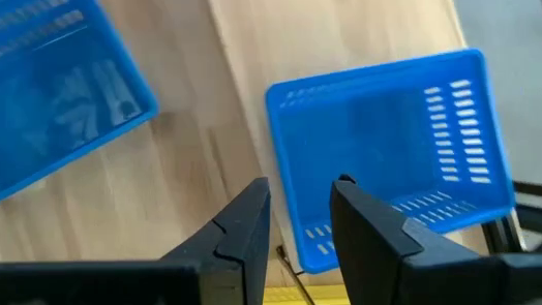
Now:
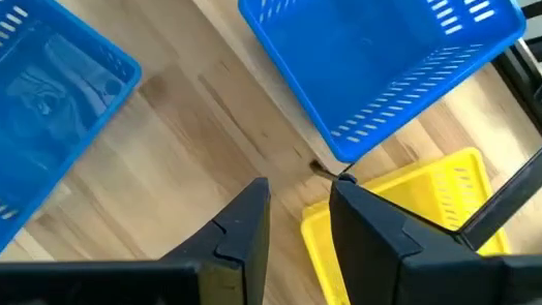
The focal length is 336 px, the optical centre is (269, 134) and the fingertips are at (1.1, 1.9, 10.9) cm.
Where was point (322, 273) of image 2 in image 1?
out of view
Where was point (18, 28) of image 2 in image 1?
[68, 27]
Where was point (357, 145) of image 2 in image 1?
[323, 257]
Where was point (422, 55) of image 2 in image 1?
[415, 190]
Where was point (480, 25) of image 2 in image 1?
[475, 186]
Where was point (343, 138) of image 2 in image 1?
[314, 242]
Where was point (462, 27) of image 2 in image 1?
[459, 180]
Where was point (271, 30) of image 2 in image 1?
[287, 116]
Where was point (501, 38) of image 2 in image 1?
[492, 207]
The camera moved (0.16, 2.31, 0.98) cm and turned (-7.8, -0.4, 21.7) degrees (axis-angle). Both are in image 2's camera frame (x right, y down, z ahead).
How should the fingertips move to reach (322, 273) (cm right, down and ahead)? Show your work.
In image 1: out of view, so can't triangulate
Estimated depth ≈ 24.9 cm
Right of the camera = (x - centre x) · depth / focal length = (322 - 269) · 24.9 / 336 = 3.9 cm
Down from the camera = (y - centre y) · depth / focal length = (273 - 134) · 24.9 / 336 = 10.3 cm
From the fingertips = (right, down, depth) - fingertips = (3.9, 10.3, 24.9) - (1.1, 1.9, 10.9) = (2.8, 8.4, 14.0) cm
If I closed now, would that point be between the fingertips? no
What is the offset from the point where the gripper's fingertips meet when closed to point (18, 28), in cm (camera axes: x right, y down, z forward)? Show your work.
In image 1: (68, 27)
Lens distortion: small
With the camera's turn undone = (68, 27) rotated by (7.8, 0.4, -21.7) degrees = (29, 62)
Parallax in y = 62 - 28 = 34 px
Pixels from centre = 62 - 134 = -72 px
Depth = (focal length · move down - pixels from centre · move ahead) / parallax = (336 · 2.31 - (-72) · 0.98) / 34 = (776.16 - (-70.56)) / 34 = 846.72 / 34 = 24.9 cm
Right of the camera ≈ -18.9 cm
Down from the camera ≈ -8.0 cm
From the fingertips = (right, down, depth) - fingertips = (-18.9, -8.0, 24.9) - (1.1, 1.9, 10.9) = (-20.0, -9.9, 14.0) cm
If I closed now, would that point be between the fingertips? no
